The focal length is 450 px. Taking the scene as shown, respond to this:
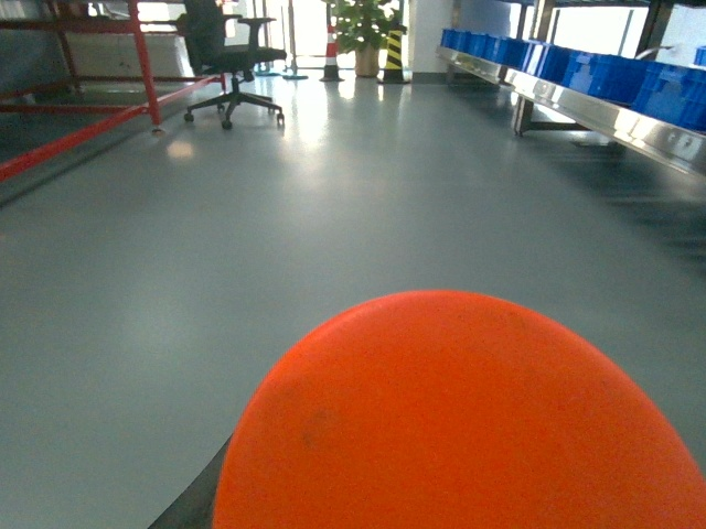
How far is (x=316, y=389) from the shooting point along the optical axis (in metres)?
0.081

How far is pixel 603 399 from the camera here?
8.0cm

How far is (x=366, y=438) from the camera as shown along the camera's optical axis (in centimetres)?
7.4

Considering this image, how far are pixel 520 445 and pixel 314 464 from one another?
3.4 centimetres

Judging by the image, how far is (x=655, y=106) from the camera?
140.2cm

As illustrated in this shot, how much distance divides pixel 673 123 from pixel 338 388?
1630 millimetres

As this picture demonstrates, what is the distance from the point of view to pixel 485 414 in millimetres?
76

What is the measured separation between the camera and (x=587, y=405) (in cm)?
7.9

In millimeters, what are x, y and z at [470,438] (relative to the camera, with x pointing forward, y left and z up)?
(73, -18, -28)

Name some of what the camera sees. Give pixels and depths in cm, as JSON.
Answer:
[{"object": "orange dome", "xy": [459, 419], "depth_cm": 7.6}]

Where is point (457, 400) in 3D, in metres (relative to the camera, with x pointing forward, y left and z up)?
(0.078, -0.017, -0.023)

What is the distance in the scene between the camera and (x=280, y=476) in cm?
7.4

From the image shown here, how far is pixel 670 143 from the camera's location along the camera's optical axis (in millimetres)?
1260
